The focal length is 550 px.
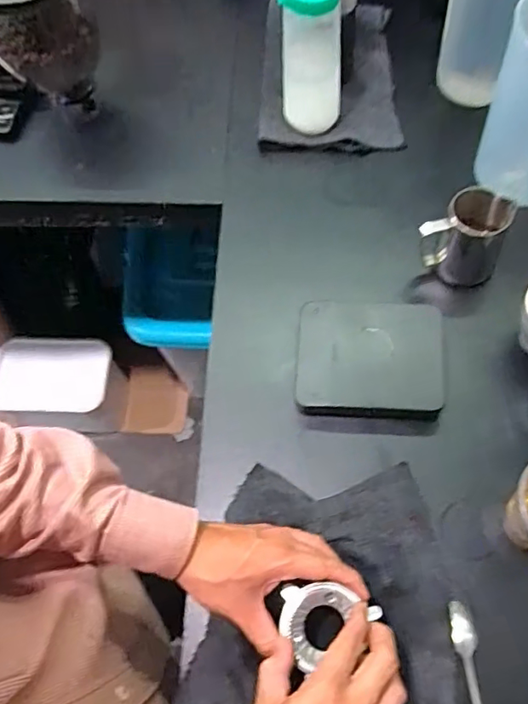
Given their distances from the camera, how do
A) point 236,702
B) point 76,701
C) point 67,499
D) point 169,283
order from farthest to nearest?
point 169,283
point 236,702
point 67,499
point 76,701

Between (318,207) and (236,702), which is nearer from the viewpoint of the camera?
(236,702)

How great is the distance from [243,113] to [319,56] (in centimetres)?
15.6

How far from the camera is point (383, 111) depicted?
0.80 metres

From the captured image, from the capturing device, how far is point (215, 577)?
1.445 ft

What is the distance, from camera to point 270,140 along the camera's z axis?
782mm

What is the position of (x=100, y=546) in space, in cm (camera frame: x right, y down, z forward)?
(-12.4, 15.1, 42.7)

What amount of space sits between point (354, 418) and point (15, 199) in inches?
20.52

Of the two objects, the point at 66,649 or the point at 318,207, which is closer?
the point at 66,649

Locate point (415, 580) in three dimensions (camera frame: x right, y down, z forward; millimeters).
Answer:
(145, 219, 493)

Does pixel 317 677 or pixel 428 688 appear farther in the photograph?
pixel 428 688

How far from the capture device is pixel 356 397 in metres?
0.57

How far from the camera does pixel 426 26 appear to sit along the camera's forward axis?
0.89 metres

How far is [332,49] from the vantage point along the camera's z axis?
69.6 cm

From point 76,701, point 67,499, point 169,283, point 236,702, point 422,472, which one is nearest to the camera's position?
point 76,701

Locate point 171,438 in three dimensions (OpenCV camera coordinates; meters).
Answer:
(-0.259, 0.258, 1.608)

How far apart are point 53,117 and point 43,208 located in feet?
0.44

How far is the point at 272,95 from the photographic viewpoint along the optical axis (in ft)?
2.74

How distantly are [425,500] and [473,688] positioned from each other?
0.17 meters

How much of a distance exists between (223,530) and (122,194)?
0.48 meters

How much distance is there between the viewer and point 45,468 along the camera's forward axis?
1.383 ft

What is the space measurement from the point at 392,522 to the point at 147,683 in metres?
0.27

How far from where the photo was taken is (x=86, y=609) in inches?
16.28
